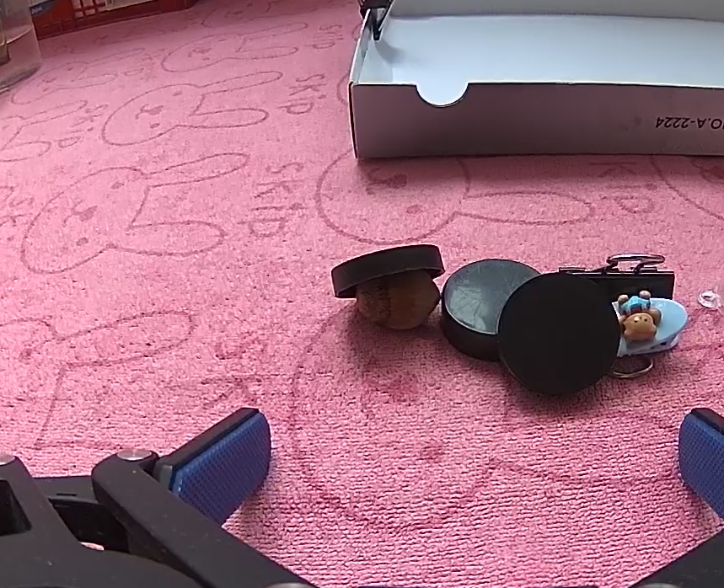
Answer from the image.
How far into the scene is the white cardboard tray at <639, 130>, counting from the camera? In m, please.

It's about 0.243 m away.

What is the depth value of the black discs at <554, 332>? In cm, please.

Depth: 16.1 cm.

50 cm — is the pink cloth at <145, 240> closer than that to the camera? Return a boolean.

true

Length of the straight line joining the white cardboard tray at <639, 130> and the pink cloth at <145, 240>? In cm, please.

About 21.1 cm, straight-line.

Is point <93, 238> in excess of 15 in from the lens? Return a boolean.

false

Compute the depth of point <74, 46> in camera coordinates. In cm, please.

About 51.4 cm from the camera.

